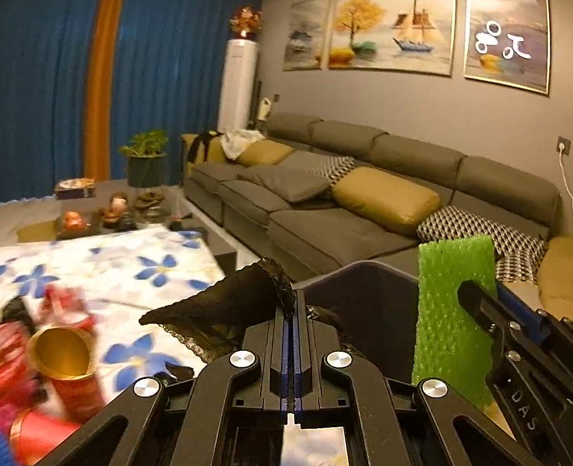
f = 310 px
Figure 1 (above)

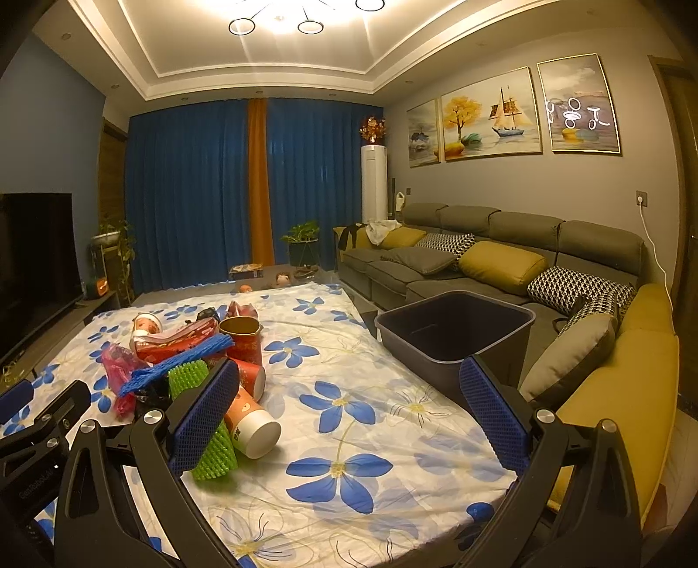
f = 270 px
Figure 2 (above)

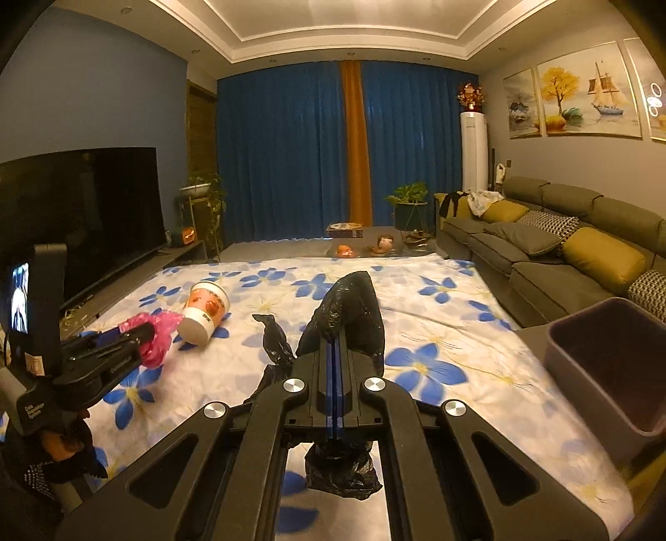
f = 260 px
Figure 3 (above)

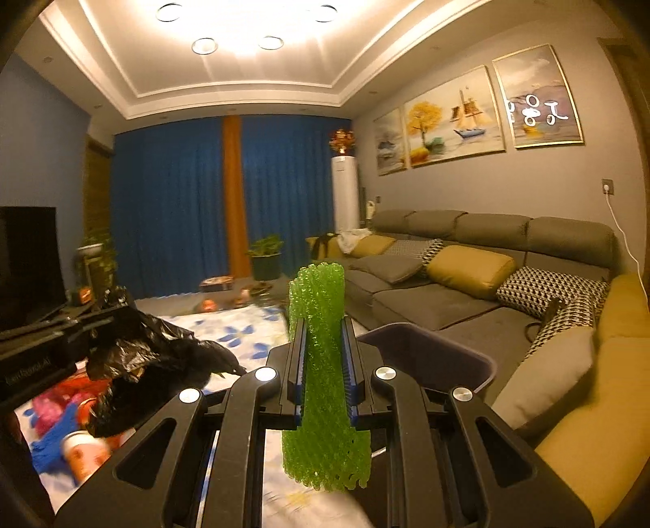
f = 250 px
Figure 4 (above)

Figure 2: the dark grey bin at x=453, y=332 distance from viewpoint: 0.54 meters.
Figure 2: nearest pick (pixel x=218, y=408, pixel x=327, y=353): Pixel x=218, y=408.
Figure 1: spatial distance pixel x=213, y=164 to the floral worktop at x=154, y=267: 2.14 meters.
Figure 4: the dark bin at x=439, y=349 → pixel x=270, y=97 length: 3.36 meters.
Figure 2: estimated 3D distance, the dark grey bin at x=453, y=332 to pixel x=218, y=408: 0.54 meters.
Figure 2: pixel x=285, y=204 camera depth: 3.24 meters.
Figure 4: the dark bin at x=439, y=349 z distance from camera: 0.31 meters.
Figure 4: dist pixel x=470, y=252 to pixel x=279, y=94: 2.90 meters.
